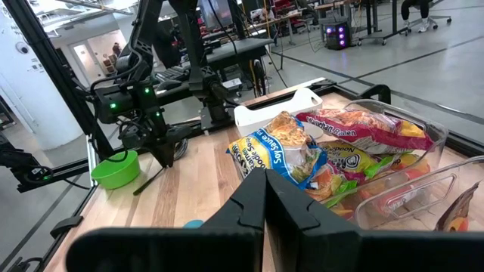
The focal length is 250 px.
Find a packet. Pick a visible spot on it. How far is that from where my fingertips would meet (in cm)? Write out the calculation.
Where the fingertips would meet: pixel (266, 179), depth ≈ 10.9 cm
Packet: pixel (379, 133), depth ≈ 27.9 cm
Ahead = object depth − fingertip depth = 27.9 − 10.9 = 17.0 cm
Right of the fingertips ≈ 14.6 cm
Down from the fingertips ≈ -2.4 cm
Straight-line distance = √(ahead² + right² + down²) = √(17.0² + 14.6² + (-2.4)²) = 22.5 cm
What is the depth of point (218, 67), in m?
1.20
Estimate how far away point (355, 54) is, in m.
4.21
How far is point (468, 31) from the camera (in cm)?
366.0
